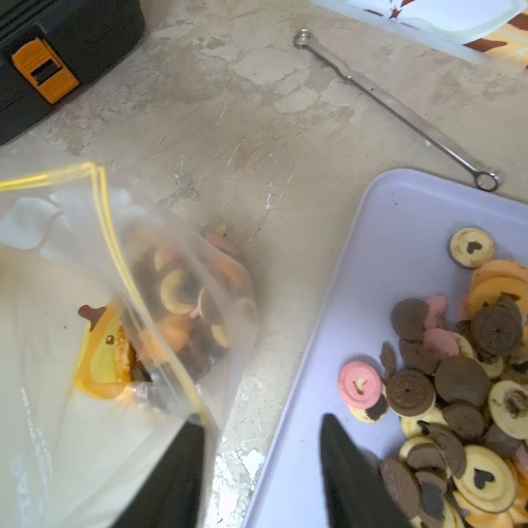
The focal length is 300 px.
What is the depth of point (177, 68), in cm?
33.0
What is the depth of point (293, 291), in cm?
24.9
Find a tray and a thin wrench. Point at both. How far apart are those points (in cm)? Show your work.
Tray: pixel (395, 262), depth ≈ 24.2 cm
Thin wrench: pixel (486, 177), depth ≈ 24.4 cm
Difference in the image plane ≈ 10.1 cm
Depth difference = 24.4 - 24.2 = 0.2 cm
Straight-line distance = sqrt(difference in the image plane^2 + depth difference^2) = sqrt(10.1^2 + 0.2^2) = 10.1 cm
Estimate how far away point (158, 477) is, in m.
0.068
